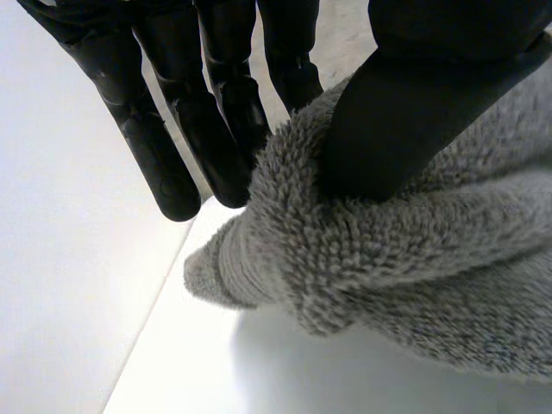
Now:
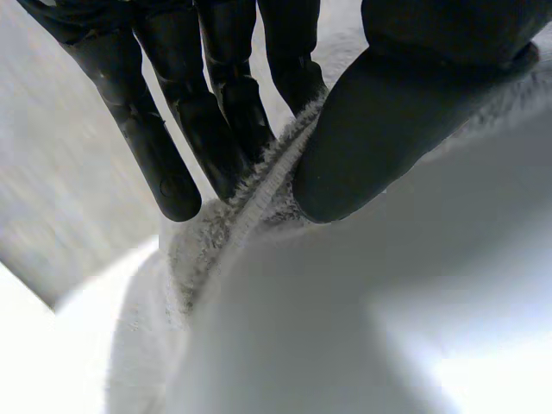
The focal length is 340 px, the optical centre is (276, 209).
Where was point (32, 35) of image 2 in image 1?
out of view
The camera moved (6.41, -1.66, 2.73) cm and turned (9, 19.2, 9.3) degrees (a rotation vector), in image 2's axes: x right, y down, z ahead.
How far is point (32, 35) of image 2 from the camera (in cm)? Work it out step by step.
In image 1: out of view, so can't triangulate
Depth by eye ≈ 51.5 cm
